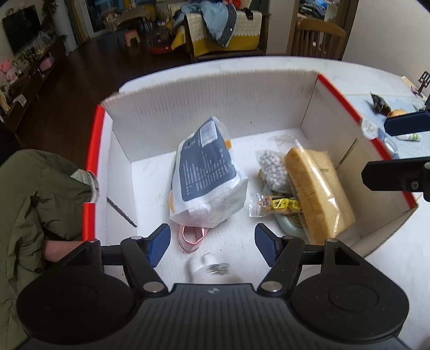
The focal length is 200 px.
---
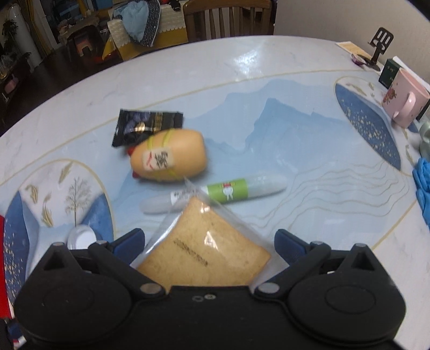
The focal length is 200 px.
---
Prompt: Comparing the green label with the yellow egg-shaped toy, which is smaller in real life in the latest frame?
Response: the green label

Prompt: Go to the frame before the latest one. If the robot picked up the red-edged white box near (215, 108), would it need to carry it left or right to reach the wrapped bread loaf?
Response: right

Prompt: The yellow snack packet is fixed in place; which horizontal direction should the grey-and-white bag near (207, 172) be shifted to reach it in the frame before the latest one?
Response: right

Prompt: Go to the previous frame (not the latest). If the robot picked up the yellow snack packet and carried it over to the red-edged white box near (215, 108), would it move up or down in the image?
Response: up

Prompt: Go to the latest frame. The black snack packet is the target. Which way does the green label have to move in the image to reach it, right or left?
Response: left

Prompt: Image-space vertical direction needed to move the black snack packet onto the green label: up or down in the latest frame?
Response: down

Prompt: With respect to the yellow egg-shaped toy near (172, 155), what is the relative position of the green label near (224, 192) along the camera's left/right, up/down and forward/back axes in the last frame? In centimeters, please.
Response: 4.4 centimetres right, 3.2 centimetres down and 1.3 centimetres forward

